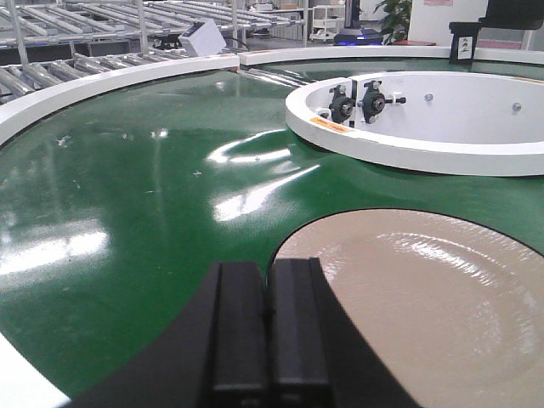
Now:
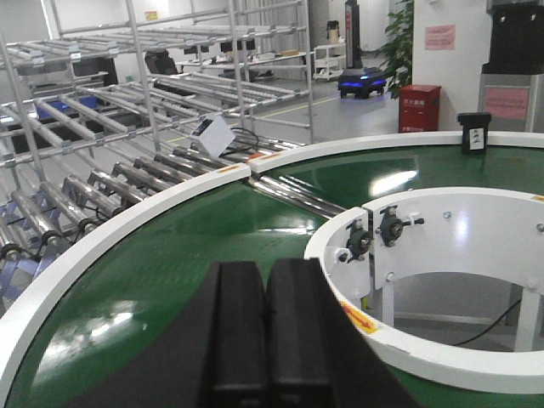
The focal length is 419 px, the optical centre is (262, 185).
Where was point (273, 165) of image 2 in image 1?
[263, 60]
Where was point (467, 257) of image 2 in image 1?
[443, 140]
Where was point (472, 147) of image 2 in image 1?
[460, 56]
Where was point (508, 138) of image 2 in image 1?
[495, 53]
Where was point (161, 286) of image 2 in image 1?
[141, 119]
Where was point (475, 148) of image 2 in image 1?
[463, 57]
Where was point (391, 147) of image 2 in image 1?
[381, 57]
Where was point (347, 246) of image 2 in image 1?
[329, 108]
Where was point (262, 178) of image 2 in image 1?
[250, 70]
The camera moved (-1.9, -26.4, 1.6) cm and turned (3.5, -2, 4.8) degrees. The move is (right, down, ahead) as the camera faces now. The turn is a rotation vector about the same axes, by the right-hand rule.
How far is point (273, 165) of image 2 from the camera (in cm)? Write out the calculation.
Same point in image 1: (263, 60)
Lens distortion: small
Corrected for the turn = (263, 60) rotated by (-3.5, 2, -4.8) degrees = (268, 87)
Disparity in y = 87 - 165 = -78 px
Pixels from centre = 87 - 185 = -98 px
Depth = (focal length * move down - pixels from centre * move ahead) / disparity = (419 * (-26.4) - (-98) * 1.6) / (-78) = (-11061.6 - (-156.8)) / (-78) = -10904.8 / (-78) = 139.8 cm
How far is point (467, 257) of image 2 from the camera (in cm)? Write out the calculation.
Same point in image 1: (443, 140)
Lens distortion: small
Corrected for the turn = (443, 140) rotated by (-3.5, 2, -4.8) degrees = (456, 150)
Disparity in y = 150 - 257 = -107 px
Pixels from centre = 150 - 185 = -35 px
Depth = (focal length * move down - pixels from centre * move ahead) / disparity = (419 * (-26.4) - (-35) * 1.6) / (-107) = (-11061.6 - (-56)) / (-107) = -11005.6 / (-107) = 102.9 cm
